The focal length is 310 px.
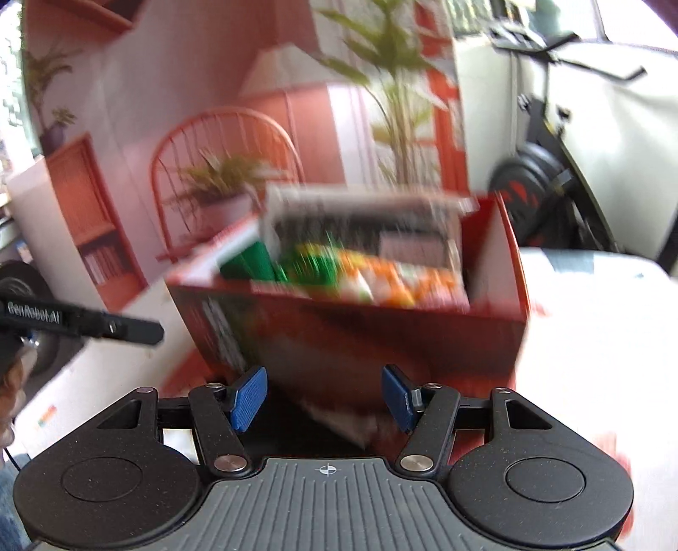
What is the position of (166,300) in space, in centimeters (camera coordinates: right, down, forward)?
(-28.9, 0.6, 53.9)

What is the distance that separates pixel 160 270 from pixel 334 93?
713 millimetres

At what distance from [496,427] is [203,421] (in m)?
0.07

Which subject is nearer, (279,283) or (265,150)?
(279,283)

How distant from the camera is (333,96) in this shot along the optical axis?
698 millimetres

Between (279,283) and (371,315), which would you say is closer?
(371,315)

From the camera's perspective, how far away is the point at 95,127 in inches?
24.05

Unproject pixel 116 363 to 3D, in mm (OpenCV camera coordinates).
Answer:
(-320, 103, 410)

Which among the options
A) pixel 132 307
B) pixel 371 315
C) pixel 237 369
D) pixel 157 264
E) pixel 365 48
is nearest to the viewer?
pixel 371 315

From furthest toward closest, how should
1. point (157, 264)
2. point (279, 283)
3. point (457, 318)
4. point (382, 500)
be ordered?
point (157, 264), point (279, 283), point (457, 318), point (382, 500)

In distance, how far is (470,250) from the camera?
363 mm

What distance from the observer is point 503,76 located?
0.94 metres

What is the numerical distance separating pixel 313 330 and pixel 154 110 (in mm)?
784

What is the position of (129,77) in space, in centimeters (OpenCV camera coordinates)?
(-51.0, -57.8, 56.5)

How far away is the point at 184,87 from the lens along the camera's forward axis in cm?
62.1

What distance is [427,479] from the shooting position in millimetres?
53

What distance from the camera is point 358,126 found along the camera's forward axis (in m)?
0.75

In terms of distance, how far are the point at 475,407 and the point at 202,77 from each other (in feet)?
2.84

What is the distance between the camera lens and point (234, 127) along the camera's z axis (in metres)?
0.71

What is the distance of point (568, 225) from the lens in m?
0.74

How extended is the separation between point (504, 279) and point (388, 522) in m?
0.23

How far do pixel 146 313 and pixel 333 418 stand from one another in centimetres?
41.4
